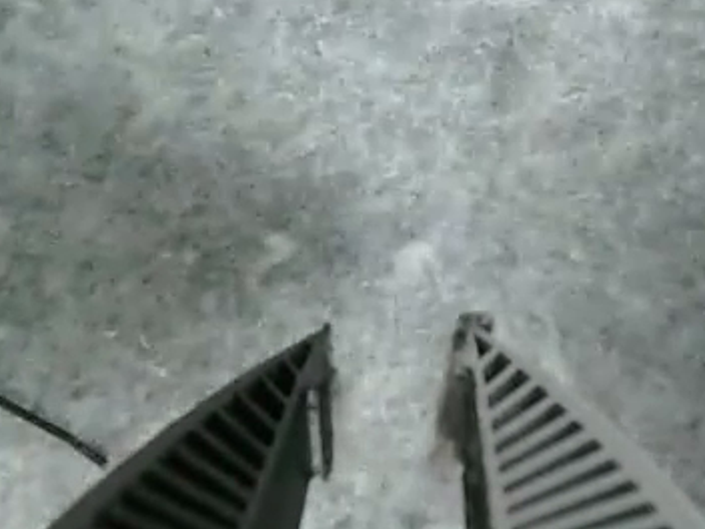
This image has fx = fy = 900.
camera to the spot at (589, 181) distance pls
a) 13 in
b) 6 in
b
i need the depth for the spot at (547, 359)
a) 4 in
b) 11 in
c) 20 in
d) 6 in
d
Relative to the camera, is the spot at (469, 393) nearer than the spot at (549, 249)?
a) No
b) Yes
b
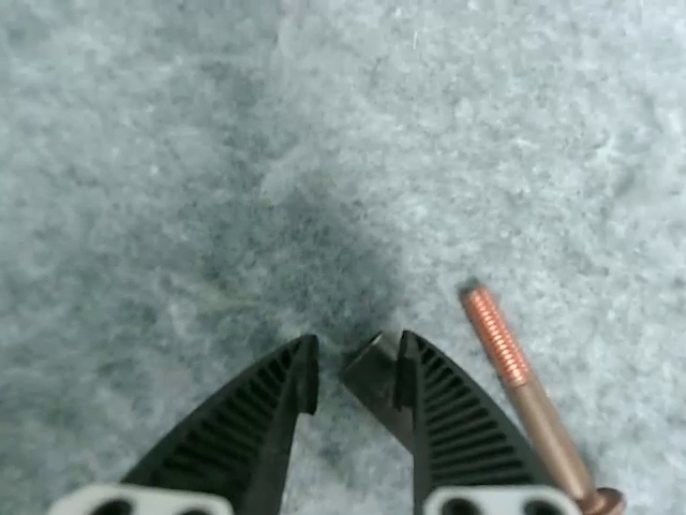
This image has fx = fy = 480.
camera to the spot at (221, 130) distance pls
a) 4 in
b) 6 in
c) 9 in
b
i need the depth for the spot at (15, 401)
A rough figure will do.
5 in.
Relative to the camera, is the spot at (638, 179) nearer than the spot at (44, 33)?
a) Yes
b) No
b
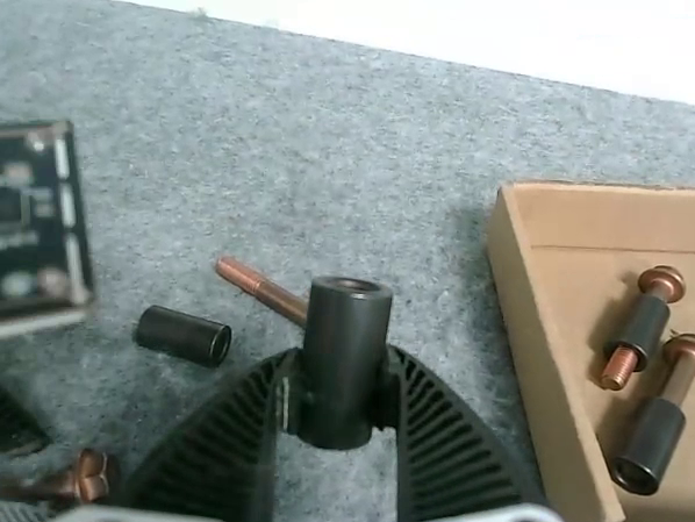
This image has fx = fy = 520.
camera to the spot at (238, 109) distance pls
a) 14 in
b) 7 in
c) 26 in
a
i need the depth for the spot at (524, 40)
a) 15 in
b) 25 in
a
Relative to the camera, is the spot at (26, 76) nearer than the spot at (471, 456)?
a) Yes
b) No
b
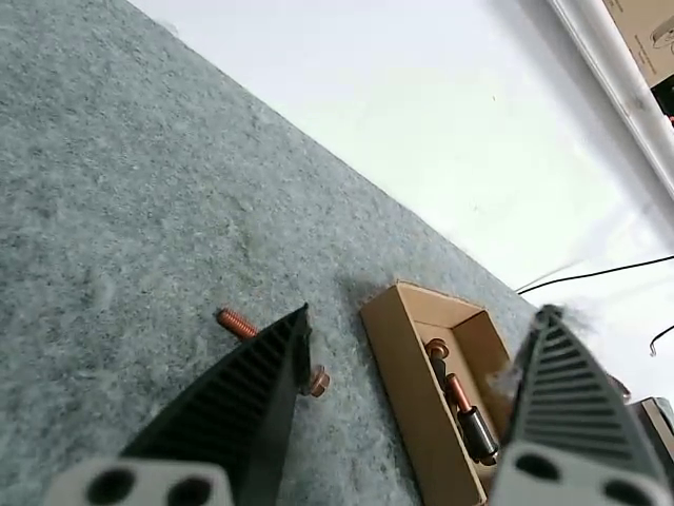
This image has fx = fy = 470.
camera to the spot at (581, 486) distance pls
a) 3 in
b) 1 in
c) 5 in
d) 2 in
a
i need the depth for the spot at (39, 284)
a) 8 in
b) 11 in
a
Relative to the camera, is the spot at (487, 205) nearer than the spot at (159, 479)?
a) Yes
b) No
b
